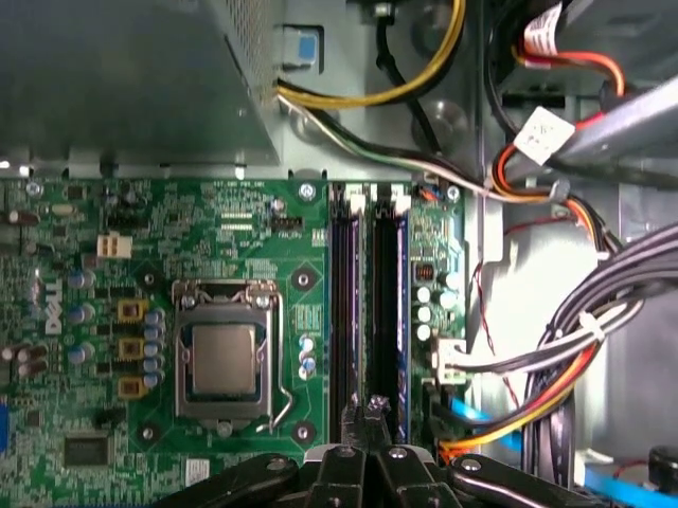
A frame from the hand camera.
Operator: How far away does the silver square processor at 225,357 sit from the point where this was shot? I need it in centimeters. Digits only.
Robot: 20.0
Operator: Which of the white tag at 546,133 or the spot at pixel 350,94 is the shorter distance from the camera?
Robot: white tag at 546,133
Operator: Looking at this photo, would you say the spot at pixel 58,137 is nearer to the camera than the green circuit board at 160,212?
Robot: yes
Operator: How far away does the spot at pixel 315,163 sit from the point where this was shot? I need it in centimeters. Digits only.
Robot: 21.9
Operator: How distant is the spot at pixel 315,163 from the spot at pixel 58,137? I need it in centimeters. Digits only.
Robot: 11.3
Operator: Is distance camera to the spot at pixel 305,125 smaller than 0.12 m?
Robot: no
